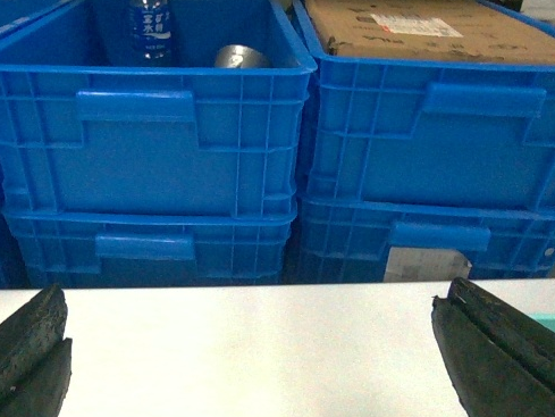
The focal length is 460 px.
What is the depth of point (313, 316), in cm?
42.4
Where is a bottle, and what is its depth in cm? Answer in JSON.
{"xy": [150, 15], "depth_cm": 66.8}
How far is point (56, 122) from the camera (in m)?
0.42
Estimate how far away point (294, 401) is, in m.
0.35
